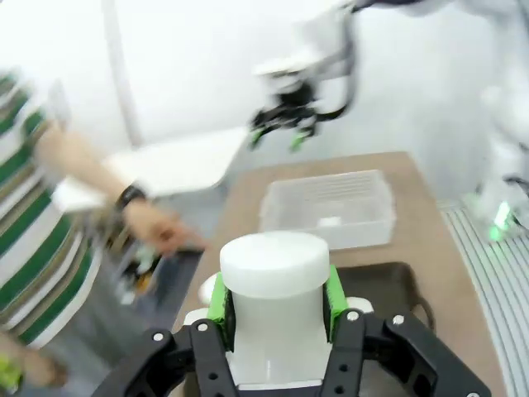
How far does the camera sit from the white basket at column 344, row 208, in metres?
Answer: ~0.748 m
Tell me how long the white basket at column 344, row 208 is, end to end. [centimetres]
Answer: ~29.6 cm
